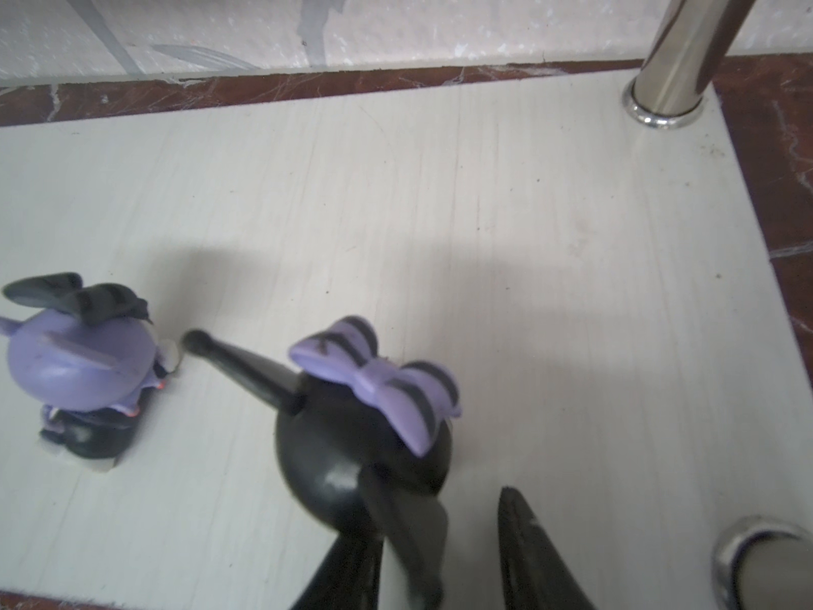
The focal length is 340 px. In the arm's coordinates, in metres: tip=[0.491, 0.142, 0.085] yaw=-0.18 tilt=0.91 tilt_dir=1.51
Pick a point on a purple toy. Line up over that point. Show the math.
Purple toy: at (414, 395)
Going straight down, the gripper lands at: (443, 502)
Error right in the image ≈ 0.003 m
Error up in the image ≈ 0.018 m
Image right, in the arm's axes = (cos(yaw), sin(yaw)) = (cos(-0.18), sin(-0.18)) = (0.984, -0.179)
Image up, in the arm's axes = (-sin(yaw), cos(yaw)) = (0.179, 0.984)
Move = error right × image right + error up × image up = 0.003 × (0.984, -0.179) + 0.018 × (0.179, 0.984) = (0.006, 0.017) m
Goal = tip + move = (0.491, 0.142) + (0.006, 0.017) = (0.497, 0.159) m
Distance to move = √(0.006² + 0.017²) = 0.018 m
Lined up before moving (within 0.02 m)? 0.018 < 0.02, so yes
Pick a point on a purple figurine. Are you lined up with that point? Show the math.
Purple figurine: at (89, 354)
Going straight down, the gripper lands at: (443, 502)
Error right in the image ≈ -0.099 m
Error up in the image ≈ 0.035 m
Image right, in the arm's axes = (cos(yaw), sin(yaw)) = (cos(-0.18), sin(-0.18)) = (0.984, -0.179)
Image up, in the arm's axes = (-sin(yaw), cos(yaw)) = (0.179, 0.984)
Move = error right × image right + error up × image up = -0.099 × (0.984, -0.179) + 0.035 × (0.179, 0.984) = (-0.091, 0.052) m
Goal = tip + move = (0.491, 0.142) + (-0.091, 0.052) = (0.400, 0.194) m
Distance to move = √((-0.091)² + 0.052²) = 0.105 m
Lined up (within 0.02 m)? 0.105 ≥ 0.02, so no
